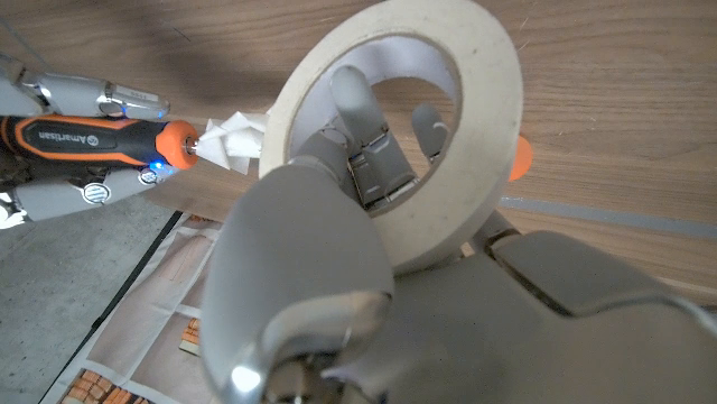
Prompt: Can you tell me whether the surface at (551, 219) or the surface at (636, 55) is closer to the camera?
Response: The surface at (636, 55).

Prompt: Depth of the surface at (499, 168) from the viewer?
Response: 7.2 cm.

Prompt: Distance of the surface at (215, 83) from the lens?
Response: 33.8 cm.

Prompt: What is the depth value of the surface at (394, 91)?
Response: 25.8 cm.

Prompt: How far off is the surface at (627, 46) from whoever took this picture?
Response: 17.6 cm.

